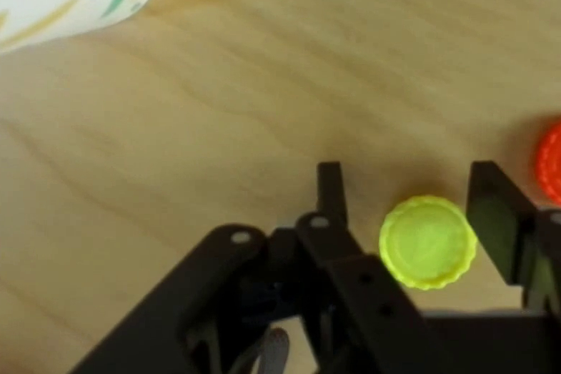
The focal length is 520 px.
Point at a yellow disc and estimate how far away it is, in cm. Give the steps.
Pixel: (429, 241)
Opposite edges: (403, 202), (448, 283)
Size in the image = √((448 − 403)² + (283 − 202)²) = 93 px
True size ≈ 3.2 cm
Depth = focal length × true size ÷ size in the image = 520 × 3.2 ÷ 93 = 17.9 cm
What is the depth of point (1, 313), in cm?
19.2
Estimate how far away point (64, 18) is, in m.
0.110
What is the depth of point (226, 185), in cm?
17.8
